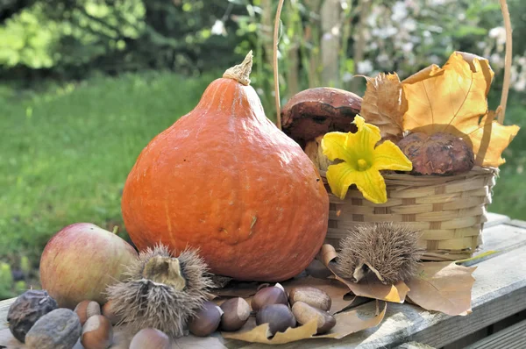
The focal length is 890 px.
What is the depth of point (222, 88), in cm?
79.7
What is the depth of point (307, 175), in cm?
79.2
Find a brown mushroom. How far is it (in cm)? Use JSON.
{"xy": [319, 118], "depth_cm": 88.1}
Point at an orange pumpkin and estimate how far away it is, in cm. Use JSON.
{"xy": [229, 188], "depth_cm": 75.3}
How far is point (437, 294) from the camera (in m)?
0.767
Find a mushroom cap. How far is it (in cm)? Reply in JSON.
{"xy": [437, 153], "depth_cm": 82.6}
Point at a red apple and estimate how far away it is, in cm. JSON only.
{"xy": [83, 263], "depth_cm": 72.3}
